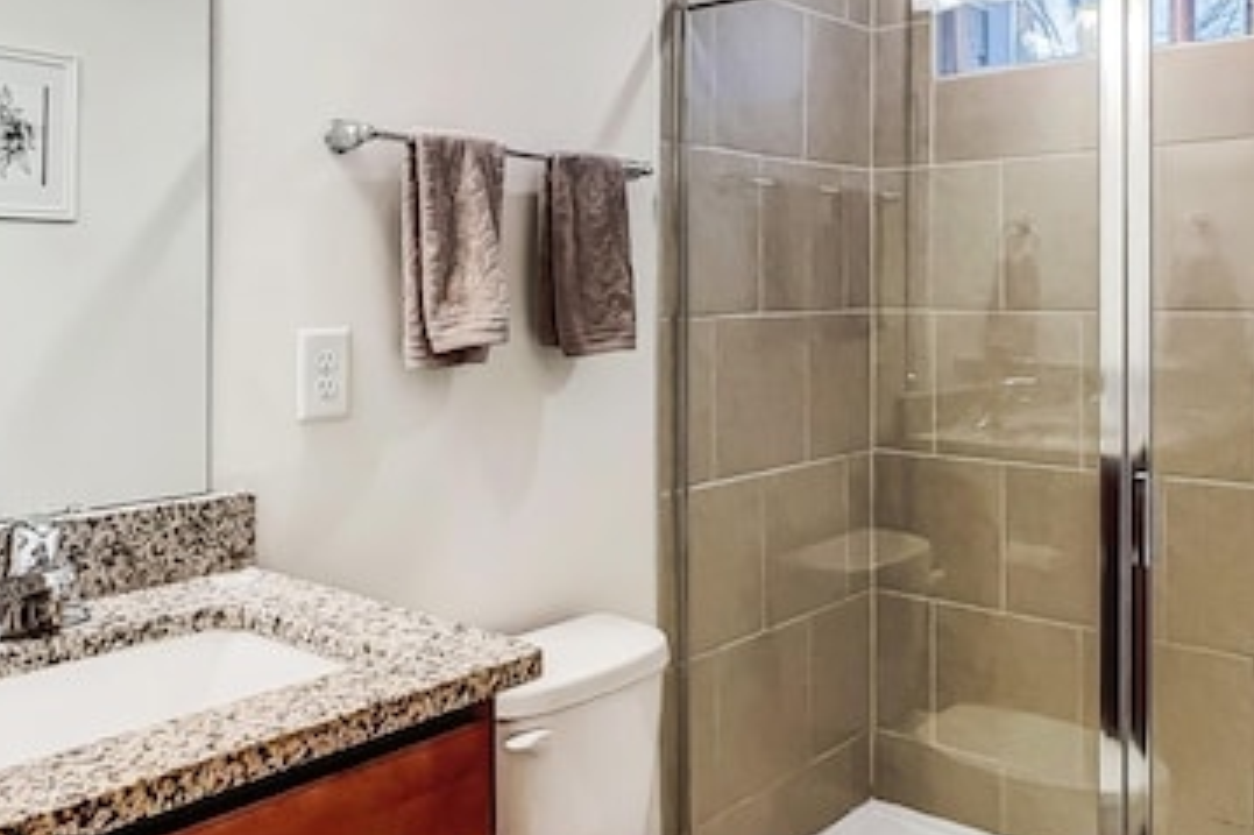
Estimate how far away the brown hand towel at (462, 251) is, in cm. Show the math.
Endpoints: (453, 135), (453, 366)
Actual size ≈ 33.8 cm
Apparent size = 366 - 135 = 231 px
Focal length ≈ 1220 px
Depth = focal length × actual size / apparent size = 1220 × 33.8 / 231 = 178.5 cm
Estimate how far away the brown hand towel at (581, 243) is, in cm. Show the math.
Endpoints: (587, 154), (587, 357)
Actual size ≈ 33.6 cm
Apparent size = 357 - 154 = 203 px
Depth = focal length × actual size / apparent size = 1220 × 33.6 / 203 = 201.9 cm
